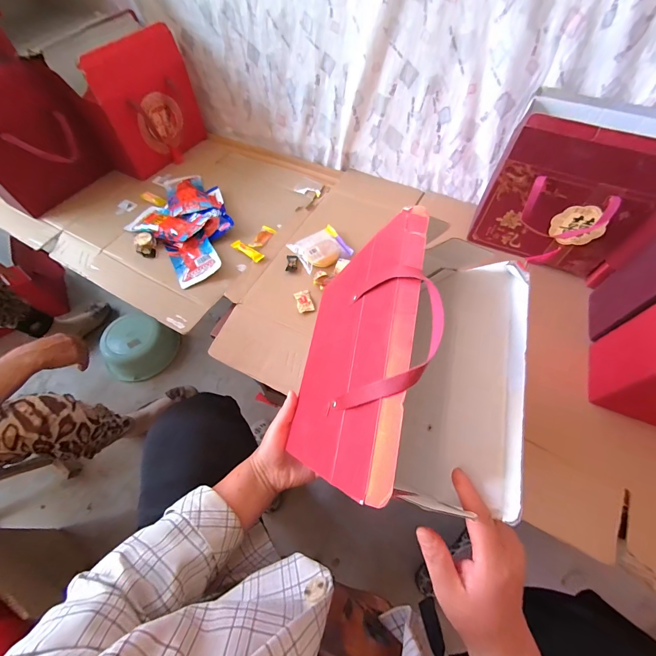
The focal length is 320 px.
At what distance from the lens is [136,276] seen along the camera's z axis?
0.683 meters

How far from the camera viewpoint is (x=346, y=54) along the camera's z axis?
0.686 m

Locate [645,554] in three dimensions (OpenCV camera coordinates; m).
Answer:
(0.472, 0.336, 0.472)

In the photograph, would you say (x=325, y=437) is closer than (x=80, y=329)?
Yes

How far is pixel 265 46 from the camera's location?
0.750 m

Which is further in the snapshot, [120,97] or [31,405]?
[120,97]

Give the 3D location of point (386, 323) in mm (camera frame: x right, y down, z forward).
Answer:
(51, -4, 277)

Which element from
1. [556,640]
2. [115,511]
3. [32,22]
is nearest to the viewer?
[556,640]

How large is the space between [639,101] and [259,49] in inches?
30.73

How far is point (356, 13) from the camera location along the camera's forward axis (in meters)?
0.622

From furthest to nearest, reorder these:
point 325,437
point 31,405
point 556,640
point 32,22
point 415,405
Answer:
point 32,22, point 31,405, point 556,640, point 415,405, point 325,437

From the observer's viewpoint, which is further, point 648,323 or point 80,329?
point 80,329

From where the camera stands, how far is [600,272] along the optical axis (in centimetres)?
65.5

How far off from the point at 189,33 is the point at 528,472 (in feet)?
4.122

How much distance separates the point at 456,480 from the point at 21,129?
3.779ft

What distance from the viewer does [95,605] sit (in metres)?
0.286

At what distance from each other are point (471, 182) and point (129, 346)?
1102mm

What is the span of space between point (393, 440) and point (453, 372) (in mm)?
152

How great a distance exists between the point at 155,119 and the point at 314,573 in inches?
40.31

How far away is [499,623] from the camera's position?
10.39 inches

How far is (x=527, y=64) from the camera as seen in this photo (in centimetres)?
57.1

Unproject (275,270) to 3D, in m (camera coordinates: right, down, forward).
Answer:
(-0.115, -0.124, 0.691)

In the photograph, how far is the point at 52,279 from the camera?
1.171 m
